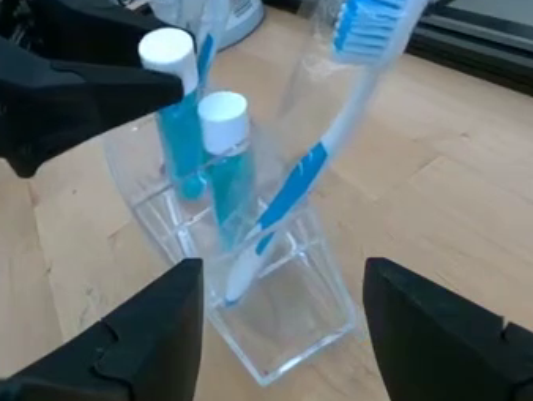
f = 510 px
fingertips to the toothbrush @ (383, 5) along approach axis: 3.2 cm
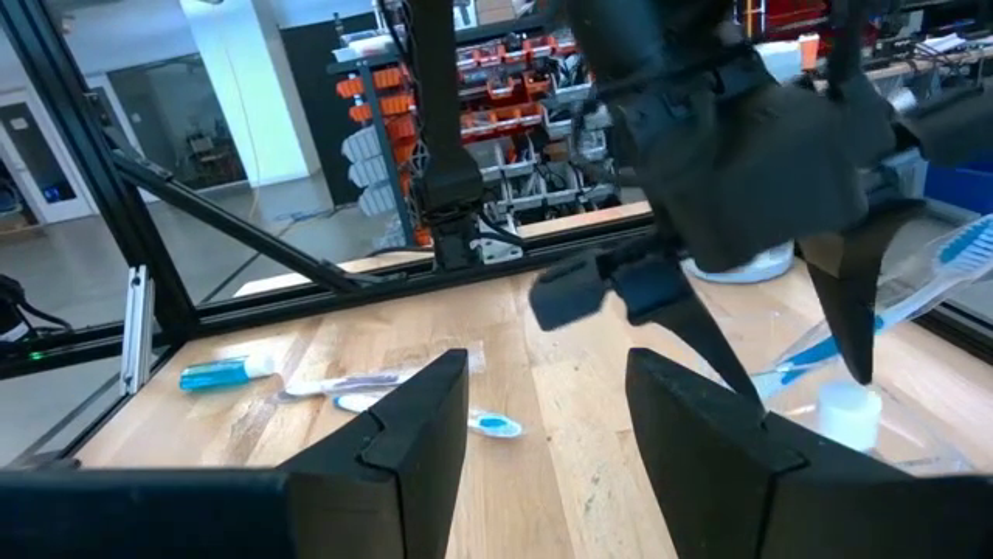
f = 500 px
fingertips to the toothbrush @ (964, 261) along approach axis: 7.9 cm
